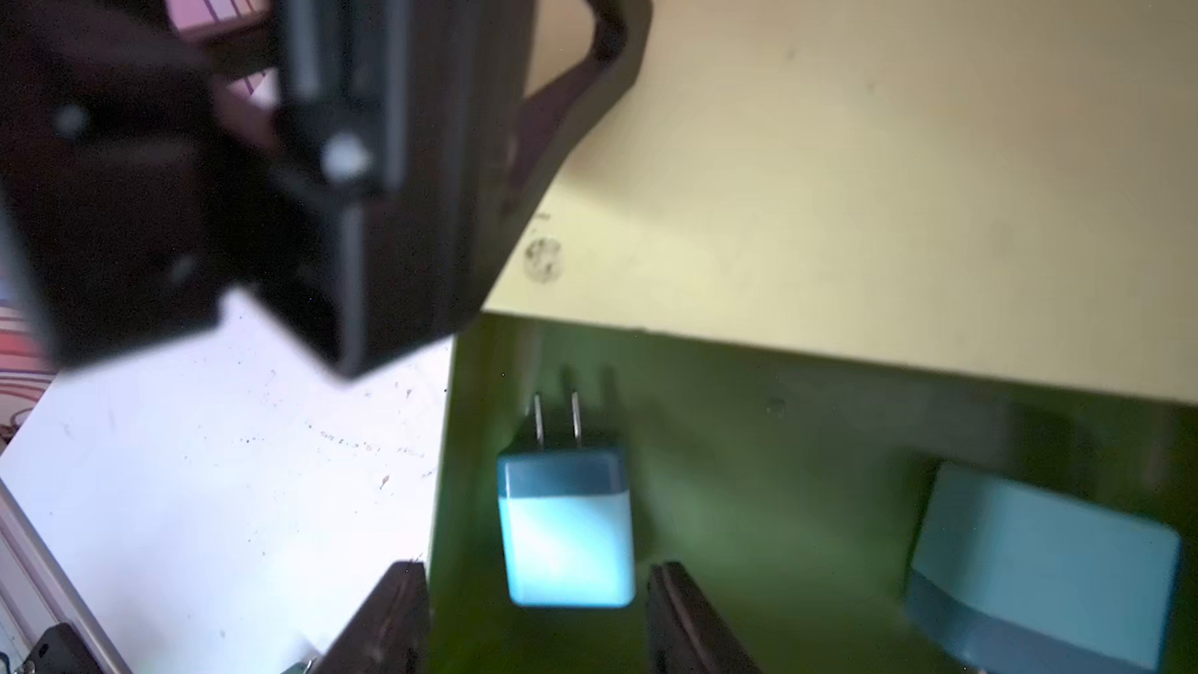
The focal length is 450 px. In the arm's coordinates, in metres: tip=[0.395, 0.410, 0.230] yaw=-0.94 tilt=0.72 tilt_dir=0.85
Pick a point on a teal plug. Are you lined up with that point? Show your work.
Teal plug: at (565, 530)
Where the gripper would land if lowered straight down: (577, 547)
Gap right in the image ≈ -0.004 m
Gap up in the image ≈ 0.005 m
Image right, in the arm's axes = (cos(yaw), sin(yaw)) = (cos(-0.94), sin(-0.94)) = (0.590, -0.808)
Image up, in the arm's axes = (-sin(yaw), cos(yaw)) = (0.808, 0.590)
Move = gap right * image right + gap up * image up = -0.004 * (0.590, -0.808) + 0.005 * (0.808, 0.590) = (0.002, 0.006) m
Target = tip + move = (0.395, 0.410) + (0.002, 0.006) = (0.397, 0.416) m
Distance to move = sqrt(0.002^2 + 0.006^2) = 0.006 m
Lined up (within 0.02 m)? 0.006 < 0.02, so yes
